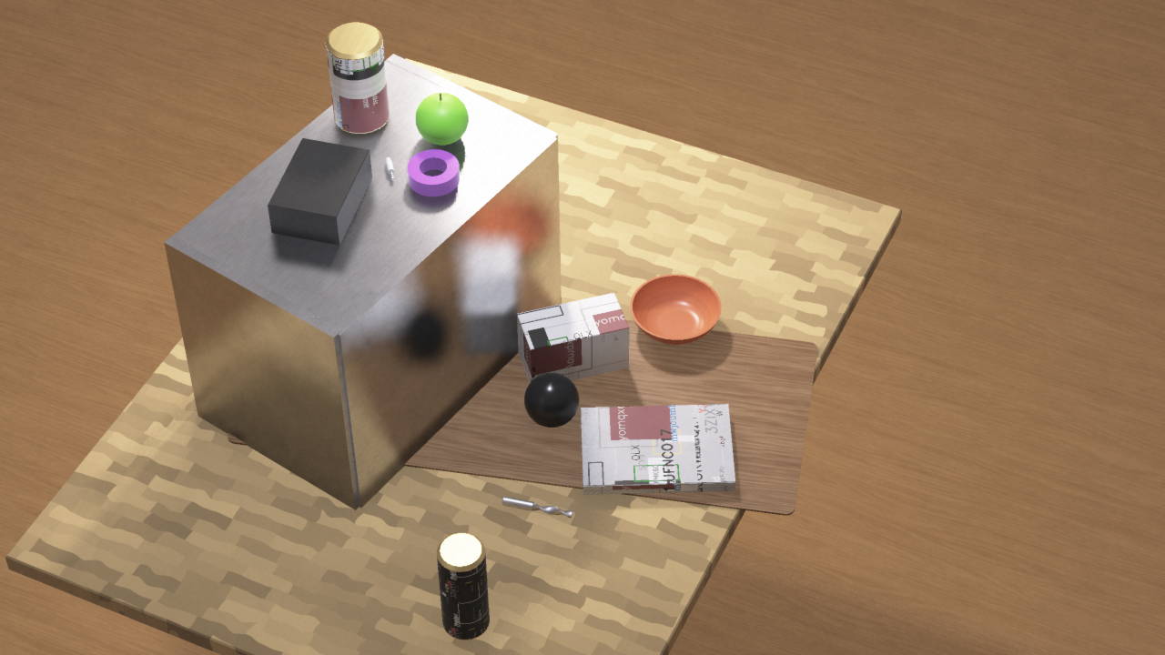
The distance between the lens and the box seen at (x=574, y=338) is 2.80 m.
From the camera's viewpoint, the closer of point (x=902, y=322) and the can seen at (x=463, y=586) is the can seen at (x=463, y=586).
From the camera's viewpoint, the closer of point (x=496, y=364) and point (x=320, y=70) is point (x=496, y=364).
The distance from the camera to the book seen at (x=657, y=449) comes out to 2.75 m.
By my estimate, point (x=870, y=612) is 3.58 m from the camera.
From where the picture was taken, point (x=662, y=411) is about 2.79 m away.
